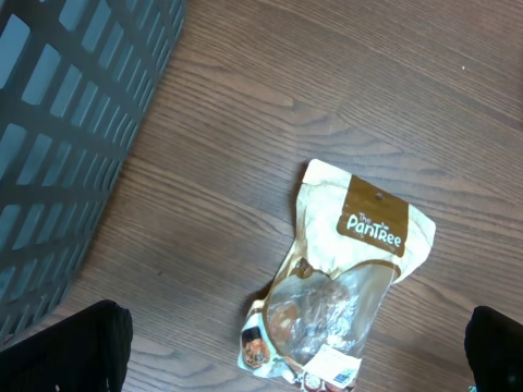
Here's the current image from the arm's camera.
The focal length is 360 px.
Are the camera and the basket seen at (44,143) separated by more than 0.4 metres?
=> No
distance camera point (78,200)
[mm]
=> Close to 274 millimetres.
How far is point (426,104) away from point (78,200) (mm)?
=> It's about 355 millimetres.
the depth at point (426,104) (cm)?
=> Around 38.2 centimetres.
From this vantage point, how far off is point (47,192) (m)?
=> Maybe 0.219 metres.
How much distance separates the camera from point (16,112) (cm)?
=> The camera is 16.0 centimetres from point (16,112).
